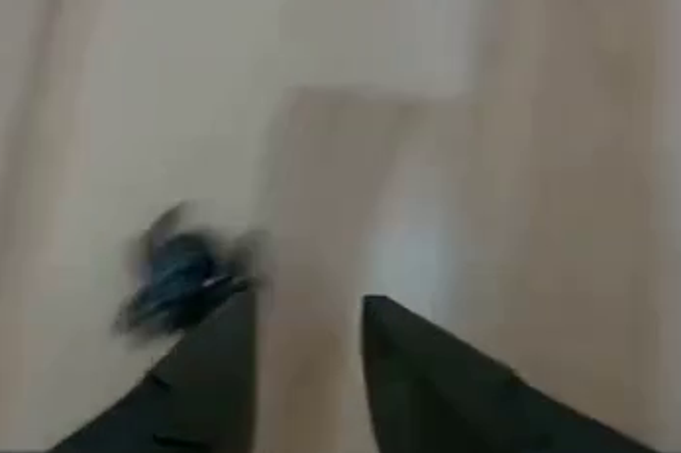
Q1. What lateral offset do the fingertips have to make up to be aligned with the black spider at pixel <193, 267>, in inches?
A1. 0.9 in left

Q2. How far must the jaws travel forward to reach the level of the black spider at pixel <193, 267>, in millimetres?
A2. 29 mm

